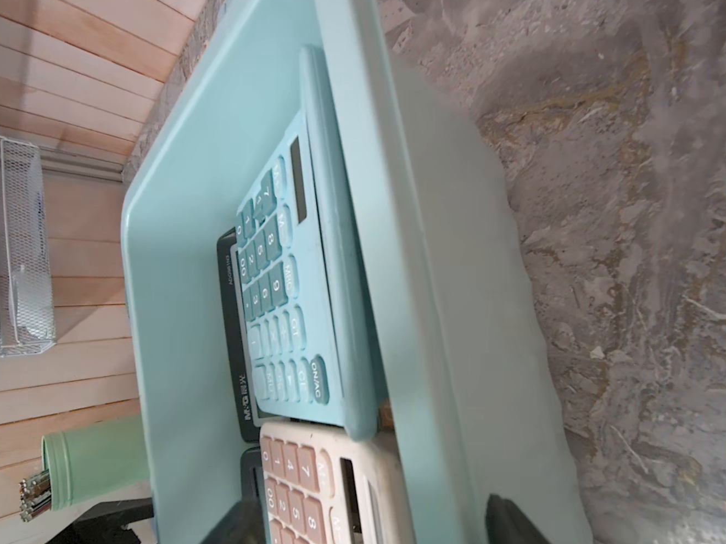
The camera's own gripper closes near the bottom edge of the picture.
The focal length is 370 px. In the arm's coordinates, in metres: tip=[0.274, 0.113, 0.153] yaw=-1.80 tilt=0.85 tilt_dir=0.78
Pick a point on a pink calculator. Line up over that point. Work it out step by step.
Pink calculator: pixel (321, 527)
Spot straight below the gripper: (559, 403)
Offset right in the picture ≈ -0.041 m
Offset up in the picture ≈ -0.026 m
Picture right, in the arm's axes = (cos(yaw), sin(yaw)) = (cos(-1.80), sin(-1.80)) = (-0.227, -0.974)
Picture up, in the arm's axes = (-sin(yaw), cos(yaw)) = (0.974, -0.227)
Move = offset right × picture right + offset up × picture up = -0.041 × (-0.227, -0.974) + (-0.026) × (0.974, -0.227) = (-0.016, 0.046) m
Goal = tip + move = (0.274, 0.113) + (-0.016, 0.046) = (0.258, 0.159) m
Distance to move = √((-0.016)² + 0.046²) = 0.049 m
Lined up already (within 0.02 m)? 0.049 ≥ 0.02, so no
